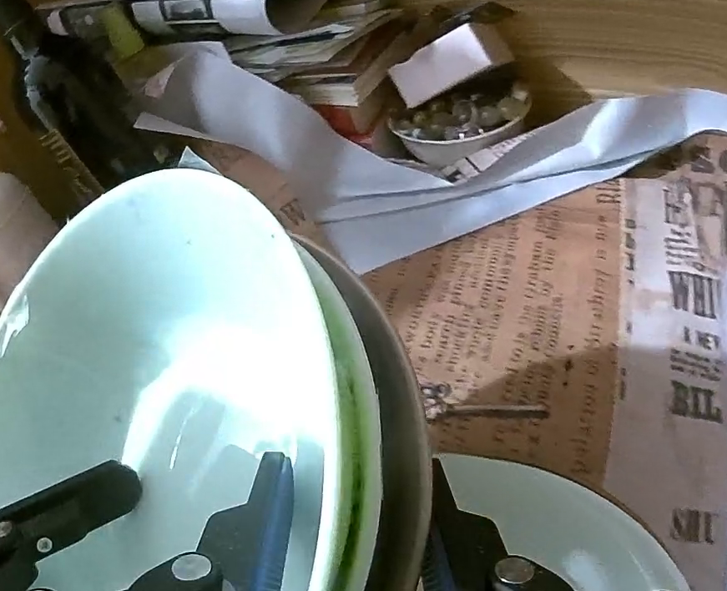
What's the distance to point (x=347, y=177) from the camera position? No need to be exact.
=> About 36 centimeters
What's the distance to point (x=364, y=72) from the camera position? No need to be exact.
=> About 33 centimeters
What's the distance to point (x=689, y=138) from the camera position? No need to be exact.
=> About 32 centimeters
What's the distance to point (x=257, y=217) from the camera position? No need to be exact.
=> About 10 centimeters
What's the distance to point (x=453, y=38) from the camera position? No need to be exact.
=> About 31 centimeters
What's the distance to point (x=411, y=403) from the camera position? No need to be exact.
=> About 10 centimeters
